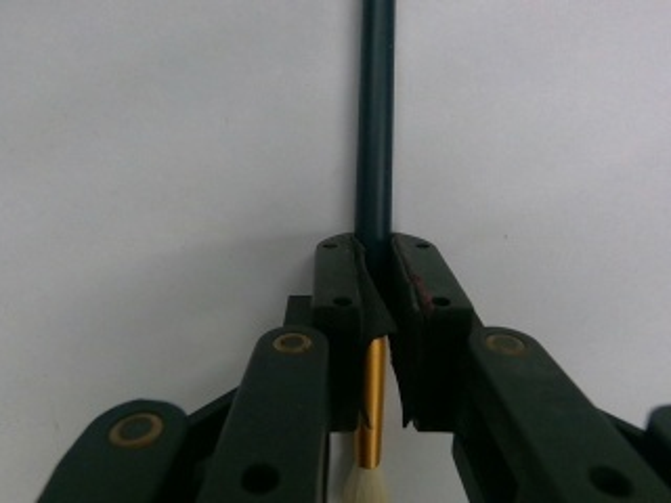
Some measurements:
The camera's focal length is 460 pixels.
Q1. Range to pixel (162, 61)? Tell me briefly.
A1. Around 9.2 centimeters.

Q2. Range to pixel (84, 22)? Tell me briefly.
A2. Around 8.8 centimeters.

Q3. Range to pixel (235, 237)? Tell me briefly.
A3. Around 10.2 centimeters.

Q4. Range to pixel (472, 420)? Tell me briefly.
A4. Around 7.1 centimeters.

